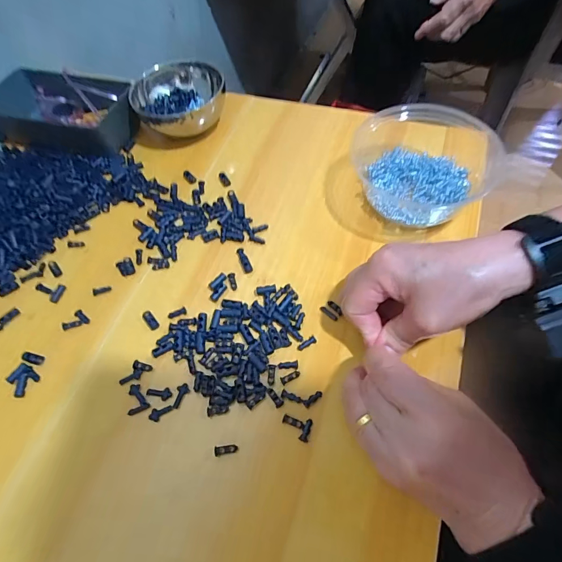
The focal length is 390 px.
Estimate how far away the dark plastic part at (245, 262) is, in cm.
37.8
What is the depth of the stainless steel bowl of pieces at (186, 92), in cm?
47.2
